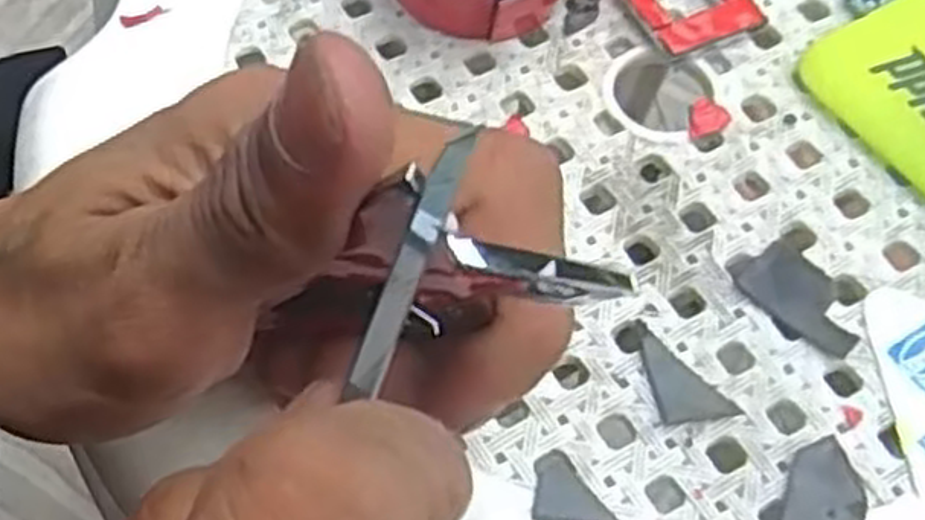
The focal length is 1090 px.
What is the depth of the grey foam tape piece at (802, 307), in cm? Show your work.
Opposite edges: (737, 257), (843, 359)
Actual span ≈ 3.3 cm
Span in the image = √((843 − 737)² + (359 − 257)²) = 147 px
Depth = focal length × actual span ÷ span in the image = 1090 × 3.3 ÷ 147 = 24.5 cm
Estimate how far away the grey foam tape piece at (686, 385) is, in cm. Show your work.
Opposite edges: (642, 338), (735, 417)
Actual span ≈ 2.6 cm
Span in the image = √((735 − 642)² + (417 − 338)²) = 122 px
Depth = focal length × actual span ÷ span in the image = 1090 × 2.6 ÷ 122 = 23.2 cm
